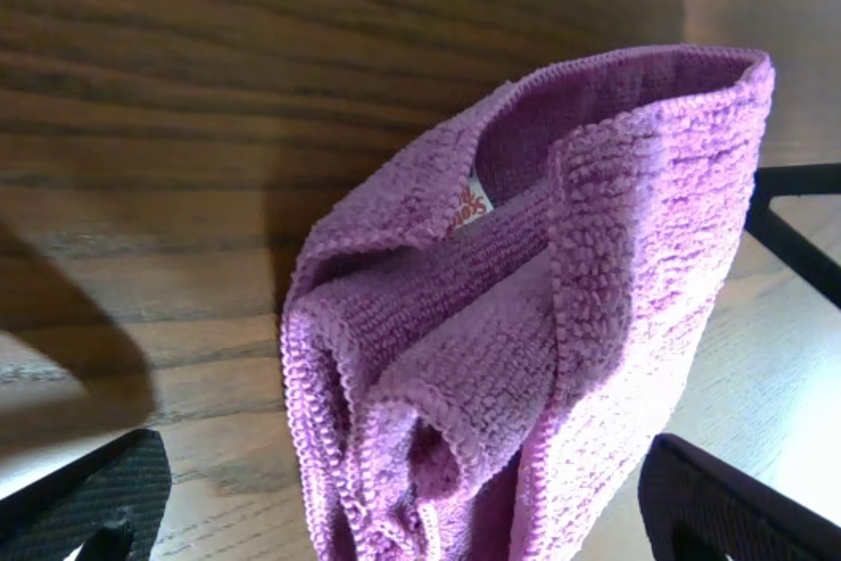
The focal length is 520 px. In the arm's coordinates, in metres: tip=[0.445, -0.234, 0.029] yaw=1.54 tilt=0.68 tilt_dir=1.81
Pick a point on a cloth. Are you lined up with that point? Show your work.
Cloth: pixel (488, 337)
Spot straight below the gripper: (344, 417)
Gap right in the picture: about 0.011 m
Gap up in the picture: about 0.024 m
Picture right, in the arm's axes = (cos(yaw), sin(yaw)) = (cos(1.54), sin(1.54)) = (0.031, 1.000)
Picture up, in the arm's axes = (-sin(yaw), cos(yaw)) = (-1.000, 0.031)
Move = gap right * picture right + gap up * picture up = 0.011 * (0.031, 1.000) + 0.024 * (-1.000, 0.031) = (-0.024, 0.012) m
New position = tip + move = (0.445, -0.234) + (-0.024, 0.012) = (0.421, -0.222) m
Length of the move = sqrt((-0.024)^2 + 0.012^2) = 0.027 m
Lined up (within 0.02 m)? 0.027 >= 0.02, so no
